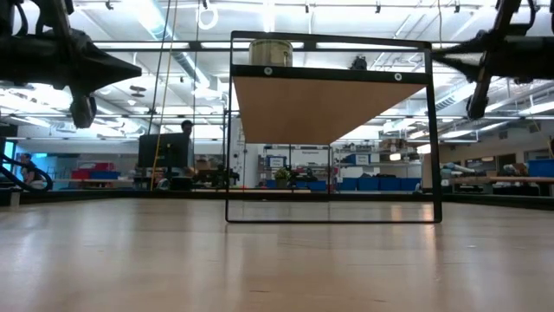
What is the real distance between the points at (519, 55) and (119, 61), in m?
0.554
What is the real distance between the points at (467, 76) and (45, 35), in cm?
59.7
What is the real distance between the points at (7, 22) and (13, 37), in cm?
3.6
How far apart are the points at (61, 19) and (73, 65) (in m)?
0.075
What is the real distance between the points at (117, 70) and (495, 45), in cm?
52.9
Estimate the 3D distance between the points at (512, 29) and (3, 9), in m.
0.709
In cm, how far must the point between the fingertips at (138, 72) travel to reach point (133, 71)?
1.0
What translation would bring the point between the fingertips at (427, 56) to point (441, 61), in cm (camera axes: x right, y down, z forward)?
1.2, 1.3, -1.7
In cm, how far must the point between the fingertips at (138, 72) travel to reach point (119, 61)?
2.8
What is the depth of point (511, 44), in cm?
38.0
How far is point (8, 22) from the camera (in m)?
0.368
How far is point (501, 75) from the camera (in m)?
0.399
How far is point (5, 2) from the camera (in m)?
0.364
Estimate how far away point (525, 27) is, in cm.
42.7
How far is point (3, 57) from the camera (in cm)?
34.4
